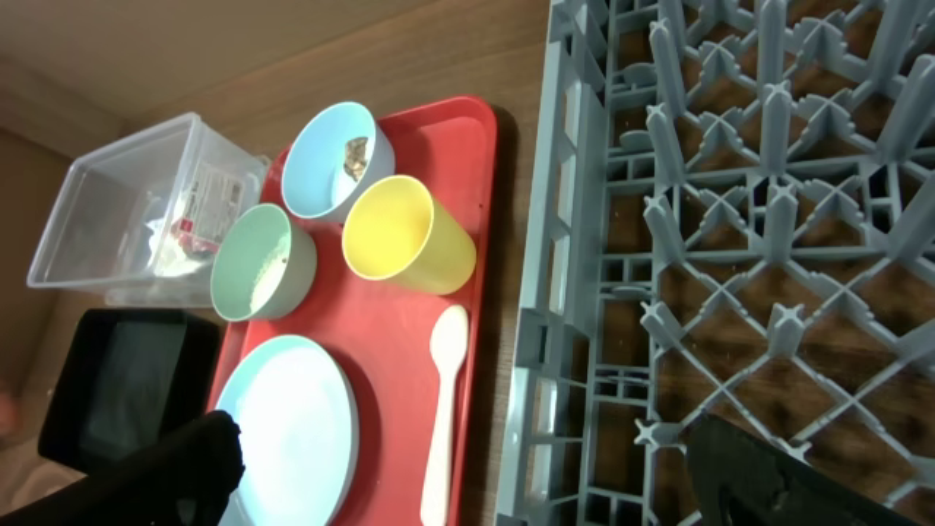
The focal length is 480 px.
### Must the end effector translate rightward to align with the rack at (x=731, y=219)?
A: No
B: Yes
B

### Left or right: where is the yellow cup at (x=402, y=233) relative to the jaws?
A: left
B: right
A

### Along the approach direction, how far must the gripper still advance to reach the yellow cup at (x=402, y=233)?
A: 10.5 inches
B: 4.8 inches
C: 7.1 inches
A

### How far ahead of your fingertips is the red tray at (x=475, y=146), counting only the way the gripper faces?
A: 2.9 inches
B: 13.6 inches
C: 1.4 inches
D: 6.3 inches
B

